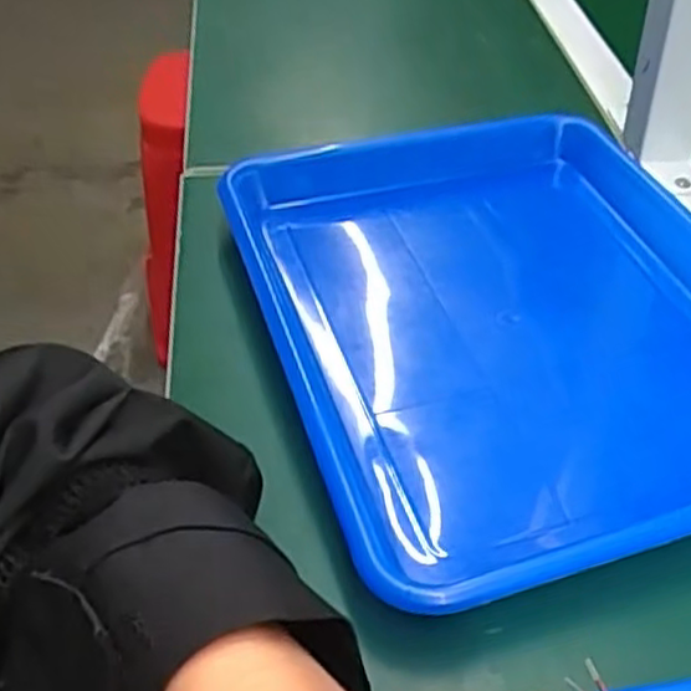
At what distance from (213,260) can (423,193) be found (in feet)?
0.453

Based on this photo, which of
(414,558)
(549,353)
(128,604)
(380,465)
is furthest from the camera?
(549,353)

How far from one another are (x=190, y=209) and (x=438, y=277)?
0.569 ft

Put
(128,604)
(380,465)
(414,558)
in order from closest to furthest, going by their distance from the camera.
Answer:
(128,604) < (414,558) < (380,465)

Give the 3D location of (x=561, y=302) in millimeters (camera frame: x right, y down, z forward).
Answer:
(120, -24, 472)

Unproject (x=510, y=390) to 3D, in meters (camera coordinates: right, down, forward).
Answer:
(0.081, 0.022, 0.416)

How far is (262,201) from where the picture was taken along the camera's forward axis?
54.1cm

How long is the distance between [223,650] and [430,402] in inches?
8.98

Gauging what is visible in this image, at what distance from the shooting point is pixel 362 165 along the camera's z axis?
0.545 metres

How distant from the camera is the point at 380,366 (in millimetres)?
432

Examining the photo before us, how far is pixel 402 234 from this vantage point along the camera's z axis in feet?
1.674

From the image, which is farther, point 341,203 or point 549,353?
point 341,203

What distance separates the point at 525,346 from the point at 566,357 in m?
0.022

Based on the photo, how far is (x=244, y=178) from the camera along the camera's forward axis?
533mm

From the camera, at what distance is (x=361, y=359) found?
1.429 ft

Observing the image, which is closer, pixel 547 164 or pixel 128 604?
pixel 128 604

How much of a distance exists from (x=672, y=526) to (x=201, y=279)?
307mm

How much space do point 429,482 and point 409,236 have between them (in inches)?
7.27

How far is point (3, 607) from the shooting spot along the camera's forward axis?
27.0 cm

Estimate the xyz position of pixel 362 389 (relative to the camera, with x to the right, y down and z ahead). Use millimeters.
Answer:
(9, 22, 423)

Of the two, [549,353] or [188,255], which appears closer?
[549,353]

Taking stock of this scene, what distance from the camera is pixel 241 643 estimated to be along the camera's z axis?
0.660ft

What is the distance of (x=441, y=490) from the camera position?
36.9cm
